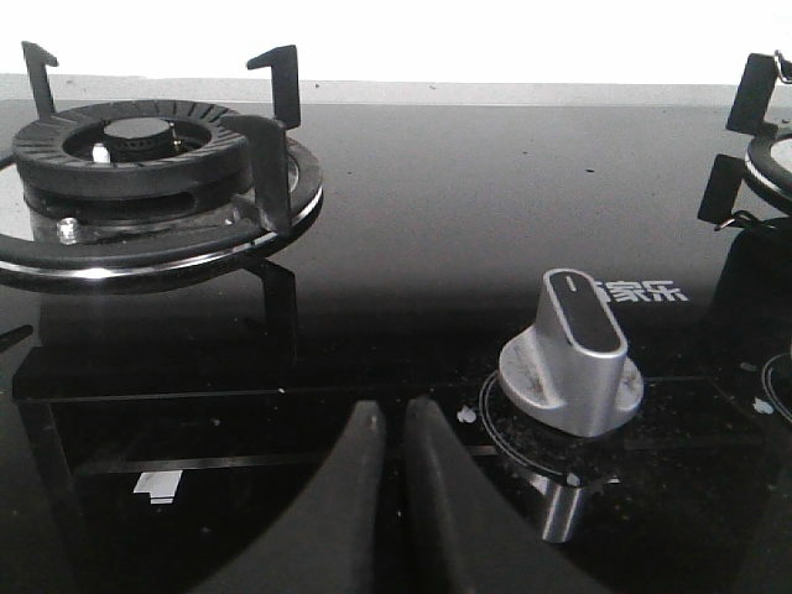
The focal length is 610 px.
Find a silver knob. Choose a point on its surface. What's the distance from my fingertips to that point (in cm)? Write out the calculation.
Where the fingertips would meet: at (394, 445), depth ≈ 11.6 cm
Silver knob: at (567, 371), depth ≈ 17.2 cm
Ahead = object depth - fingertip depth = 17.2 - 11.6 = 5.6 cm
Right of the fingertips ≈ 4.8 cm
Down from the fingertips ≈ -0.5 cm
Straight-line distance = √(ahead² + right² + down²) = √(5.6² + 4.8² + (-0.5)²) = 7.4 cm
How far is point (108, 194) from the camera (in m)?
0.28
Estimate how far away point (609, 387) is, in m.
0.17
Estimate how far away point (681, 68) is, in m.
0.58
